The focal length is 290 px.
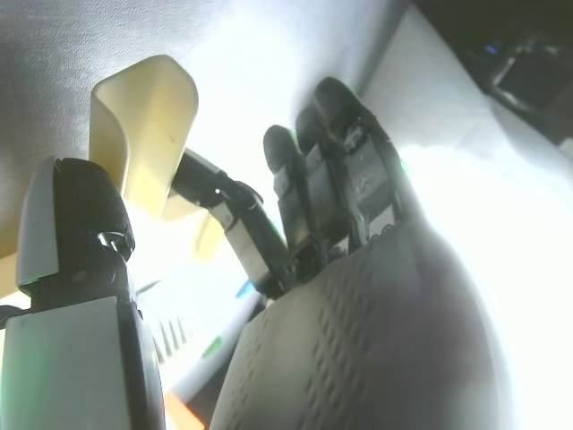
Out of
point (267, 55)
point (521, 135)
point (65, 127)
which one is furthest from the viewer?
point (521, 135)

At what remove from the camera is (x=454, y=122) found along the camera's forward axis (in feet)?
0.92

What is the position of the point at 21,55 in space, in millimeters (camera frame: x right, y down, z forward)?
(-88, -52, 87)

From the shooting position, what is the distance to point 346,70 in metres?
0.26

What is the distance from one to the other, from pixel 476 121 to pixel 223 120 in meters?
0.23

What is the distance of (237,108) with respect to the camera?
179 mm

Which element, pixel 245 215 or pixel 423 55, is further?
pixel 423 55

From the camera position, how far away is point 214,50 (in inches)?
5.42

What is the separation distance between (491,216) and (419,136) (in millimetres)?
120

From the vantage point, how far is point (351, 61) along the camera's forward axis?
251 mm

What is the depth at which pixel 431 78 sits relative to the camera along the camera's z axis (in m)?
0.28

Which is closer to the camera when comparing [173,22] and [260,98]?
[173,22]

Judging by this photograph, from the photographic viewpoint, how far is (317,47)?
201 millimetres

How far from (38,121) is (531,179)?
14.14 inches

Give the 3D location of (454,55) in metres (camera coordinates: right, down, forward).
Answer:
(0.139, -0.155, 0.266)

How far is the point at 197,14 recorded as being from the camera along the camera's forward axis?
0.389 feet

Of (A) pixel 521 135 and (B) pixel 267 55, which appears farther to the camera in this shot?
(A) pixel 521 135

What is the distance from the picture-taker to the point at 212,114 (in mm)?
166

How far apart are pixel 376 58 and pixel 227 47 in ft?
0.64

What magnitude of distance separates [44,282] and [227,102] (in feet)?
0.44

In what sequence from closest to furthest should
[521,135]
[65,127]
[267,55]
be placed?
[65,127], [267,55], [521,135]

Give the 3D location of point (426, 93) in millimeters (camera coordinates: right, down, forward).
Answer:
(120, -127, 284)

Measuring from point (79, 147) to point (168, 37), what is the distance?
0.06 m
